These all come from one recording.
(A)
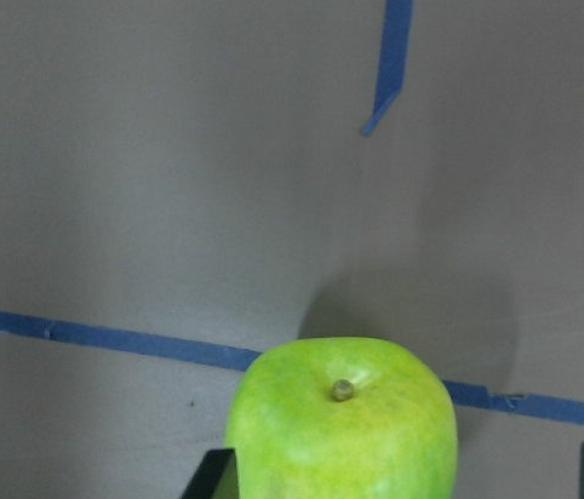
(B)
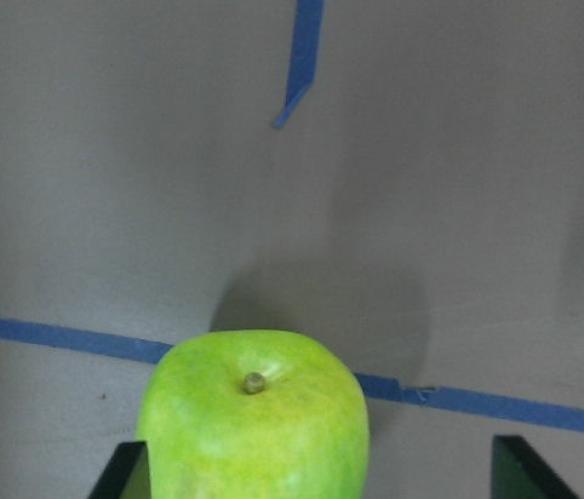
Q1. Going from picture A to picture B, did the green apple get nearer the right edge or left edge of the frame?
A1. left edge

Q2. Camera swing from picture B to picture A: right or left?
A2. left

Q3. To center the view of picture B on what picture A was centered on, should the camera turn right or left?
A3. left

